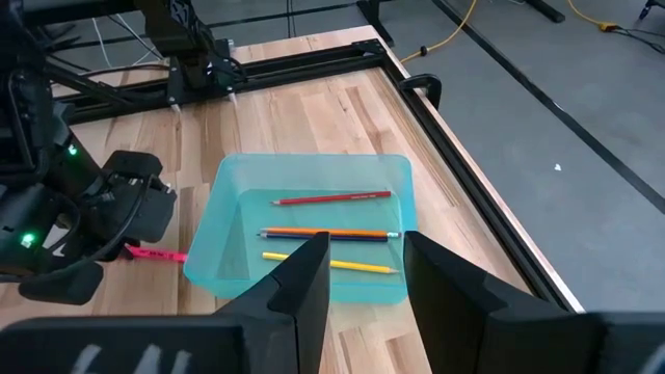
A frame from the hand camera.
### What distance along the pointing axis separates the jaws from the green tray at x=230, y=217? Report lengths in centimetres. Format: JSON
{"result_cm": 32.9}

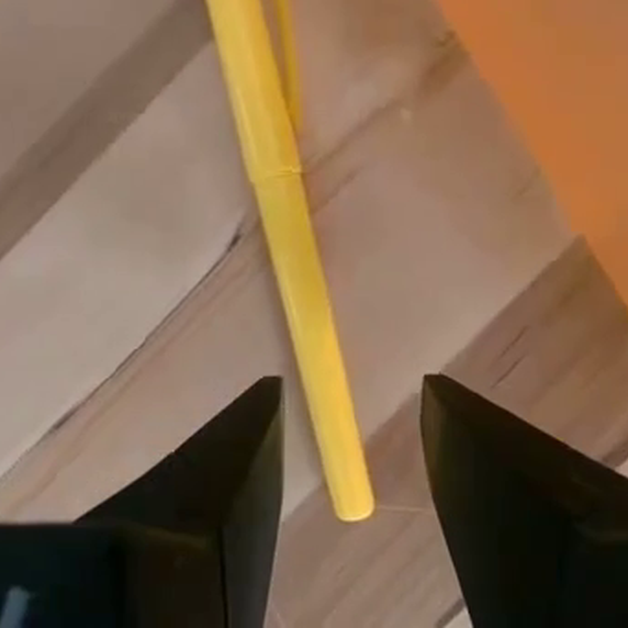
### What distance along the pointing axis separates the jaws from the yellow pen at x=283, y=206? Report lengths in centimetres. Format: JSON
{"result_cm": 3.1}

